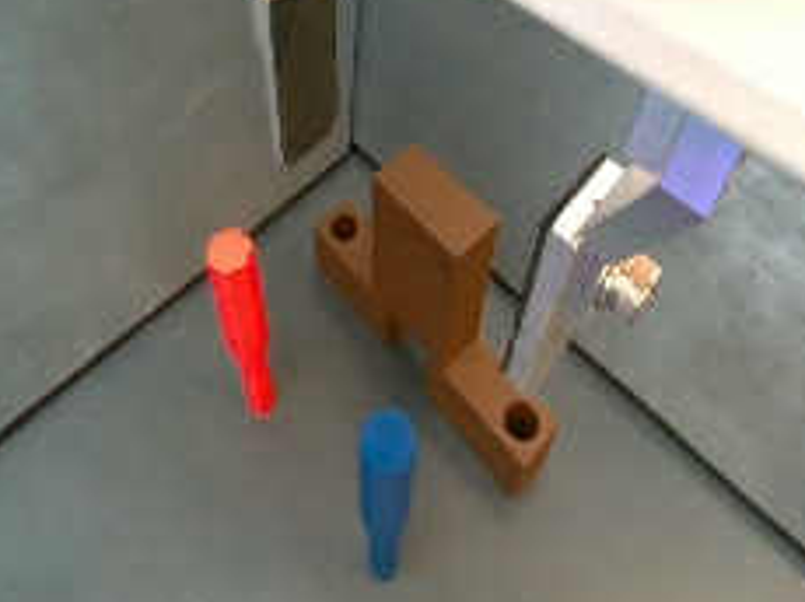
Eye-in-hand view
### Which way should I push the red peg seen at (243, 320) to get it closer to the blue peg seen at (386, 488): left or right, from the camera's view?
right

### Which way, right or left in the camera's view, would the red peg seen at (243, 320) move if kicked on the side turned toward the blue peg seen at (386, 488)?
left

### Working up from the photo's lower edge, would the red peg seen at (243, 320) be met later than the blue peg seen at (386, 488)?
yes

